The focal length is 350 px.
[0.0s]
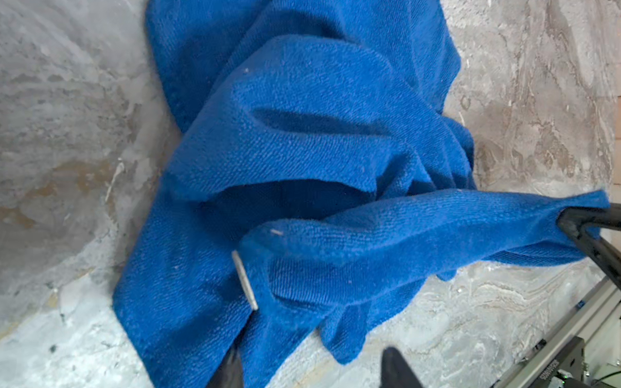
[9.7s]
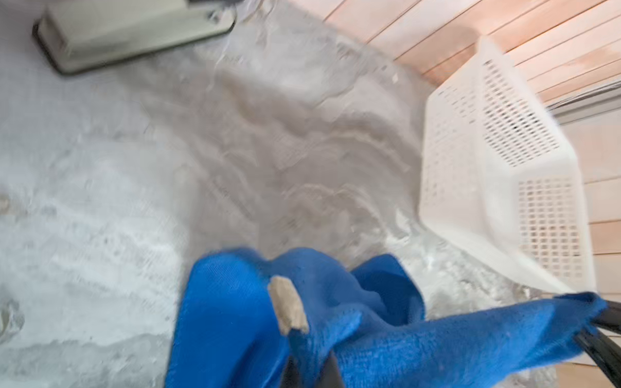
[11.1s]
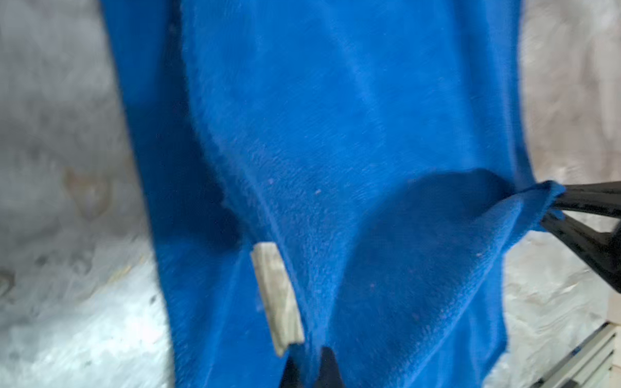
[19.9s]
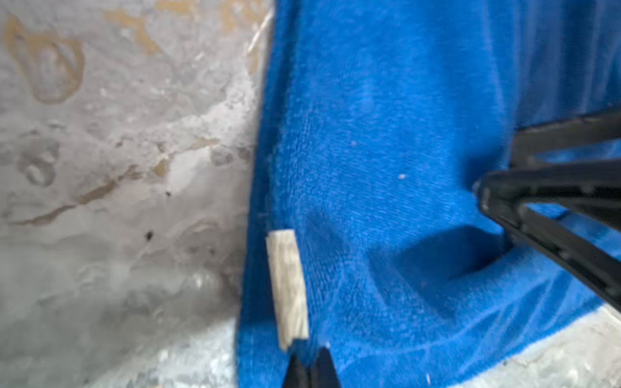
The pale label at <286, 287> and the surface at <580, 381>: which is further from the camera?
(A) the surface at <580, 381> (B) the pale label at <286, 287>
(A) the surface at <580, 381>
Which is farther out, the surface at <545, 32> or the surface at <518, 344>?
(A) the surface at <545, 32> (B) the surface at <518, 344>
(B) the surface at <518, 344>
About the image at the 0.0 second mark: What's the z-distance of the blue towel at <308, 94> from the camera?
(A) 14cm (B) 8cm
(A) 14cm
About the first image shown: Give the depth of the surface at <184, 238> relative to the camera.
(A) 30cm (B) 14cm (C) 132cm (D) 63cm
(B) 14cm
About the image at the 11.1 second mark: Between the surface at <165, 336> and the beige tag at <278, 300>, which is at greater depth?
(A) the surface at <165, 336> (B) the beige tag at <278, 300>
(A) the surface at <165, 336>
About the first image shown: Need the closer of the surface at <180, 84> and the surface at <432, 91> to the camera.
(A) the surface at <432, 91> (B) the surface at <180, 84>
(B) the surface at <180, 84>
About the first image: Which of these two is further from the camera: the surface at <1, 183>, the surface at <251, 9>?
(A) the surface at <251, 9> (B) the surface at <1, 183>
(A) the surface at <251, 9>
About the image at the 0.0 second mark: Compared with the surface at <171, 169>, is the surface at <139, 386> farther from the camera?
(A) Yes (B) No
(A) Yes
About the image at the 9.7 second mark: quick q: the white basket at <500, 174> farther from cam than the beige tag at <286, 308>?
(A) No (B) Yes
(B) Yes
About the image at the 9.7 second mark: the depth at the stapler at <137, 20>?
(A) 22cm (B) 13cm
(A) 22cm
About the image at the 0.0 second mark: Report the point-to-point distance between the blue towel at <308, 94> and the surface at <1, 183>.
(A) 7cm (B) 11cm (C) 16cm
(B) 11cm
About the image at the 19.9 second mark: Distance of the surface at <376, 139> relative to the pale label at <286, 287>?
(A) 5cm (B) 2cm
(A) 5cm
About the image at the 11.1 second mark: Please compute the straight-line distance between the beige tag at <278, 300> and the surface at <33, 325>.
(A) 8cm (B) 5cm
(A) 8cm
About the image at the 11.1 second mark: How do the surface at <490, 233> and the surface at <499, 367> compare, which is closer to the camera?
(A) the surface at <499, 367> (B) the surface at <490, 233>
(B) the surface at <490, 233>
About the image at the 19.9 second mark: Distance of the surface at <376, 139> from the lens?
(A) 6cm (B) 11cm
(B) 11cm
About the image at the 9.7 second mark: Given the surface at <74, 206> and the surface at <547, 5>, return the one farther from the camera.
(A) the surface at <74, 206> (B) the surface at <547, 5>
(B) the surface at <547, 5>
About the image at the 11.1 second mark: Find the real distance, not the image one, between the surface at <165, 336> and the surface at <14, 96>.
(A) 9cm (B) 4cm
(A) 9cm
